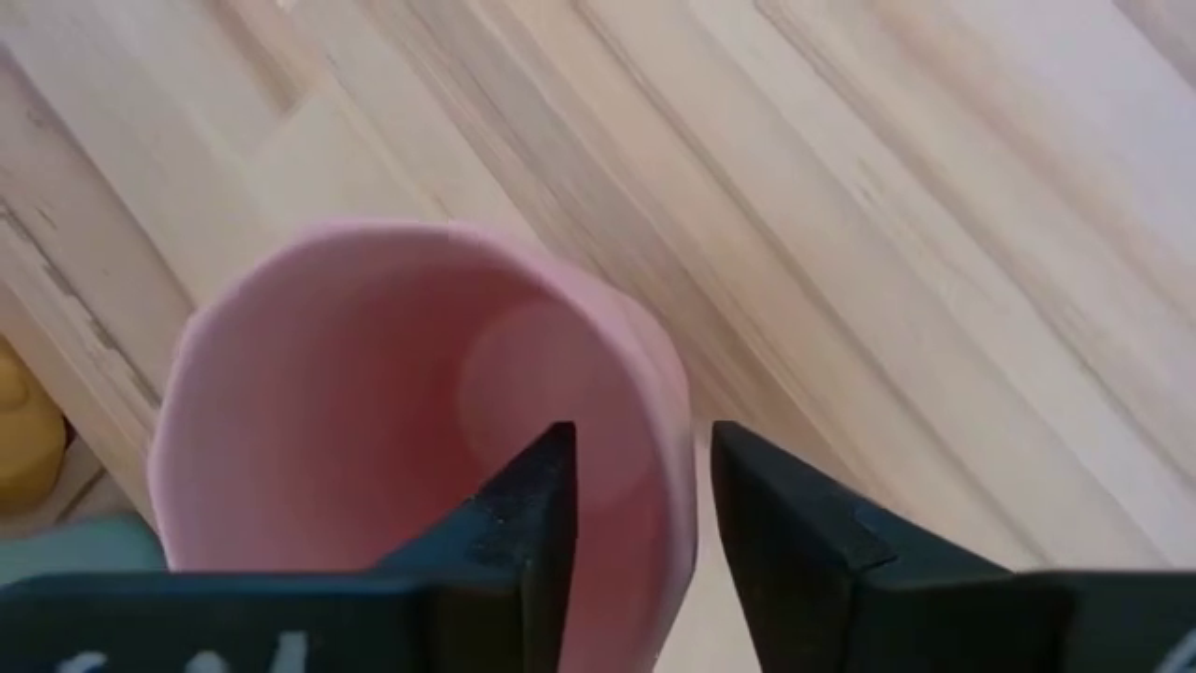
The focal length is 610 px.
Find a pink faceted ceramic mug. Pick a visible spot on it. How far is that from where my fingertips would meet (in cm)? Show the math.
Where the fingertips would meet: at (655, 444), depth: about 10.9 cm
Pink faceted ceramic mug: at (413, 339), depth: about 14.5 cm
Forward = object depth - fingertip depth = 14.5 - 10.9 = 3.6 cm
Right of the fingertips: about -5.4 cm
Down from the fingertips: about -1.9 cm
Distance = sqrt(forward^2 + right^2 + down^2) = sqrt(3.6^2 + (-5.4)^2 + (-1.9)^2) = 6.8 cm
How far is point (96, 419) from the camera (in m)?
0.209
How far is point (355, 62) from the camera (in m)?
0.192
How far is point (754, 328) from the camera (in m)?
0.170
